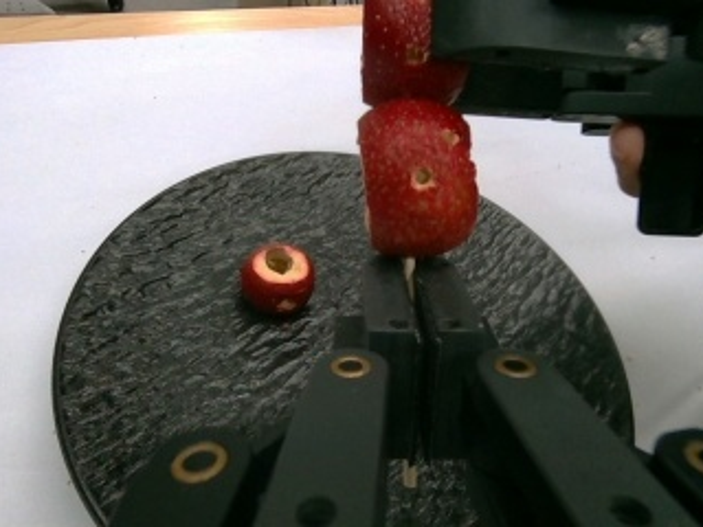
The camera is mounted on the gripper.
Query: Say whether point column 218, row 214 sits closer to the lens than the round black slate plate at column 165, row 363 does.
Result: no
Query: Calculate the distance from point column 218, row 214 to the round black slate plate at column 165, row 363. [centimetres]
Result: 7.6 centimetres
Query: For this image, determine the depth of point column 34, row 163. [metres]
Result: 0.240 metres
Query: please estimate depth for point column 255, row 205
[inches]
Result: 8.8 inches
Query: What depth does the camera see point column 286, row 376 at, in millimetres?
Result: 173 millimetres
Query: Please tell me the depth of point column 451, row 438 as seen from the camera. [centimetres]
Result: 7.8 centimetres
